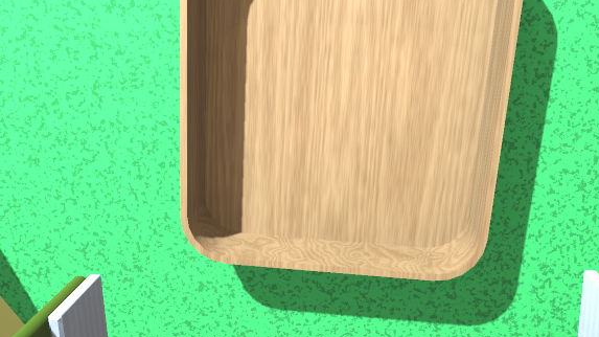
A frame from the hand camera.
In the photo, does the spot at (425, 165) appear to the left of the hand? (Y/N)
N
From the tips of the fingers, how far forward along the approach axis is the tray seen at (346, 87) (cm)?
29 cm forward.
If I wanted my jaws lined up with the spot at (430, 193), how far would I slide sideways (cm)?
Close to 6 cm to the right.
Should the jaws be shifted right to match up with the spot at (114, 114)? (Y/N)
N
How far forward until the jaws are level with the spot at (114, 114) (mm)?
Around 298 mm forward.
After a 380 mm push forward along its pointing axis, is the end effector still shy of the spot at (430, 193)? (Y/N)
N
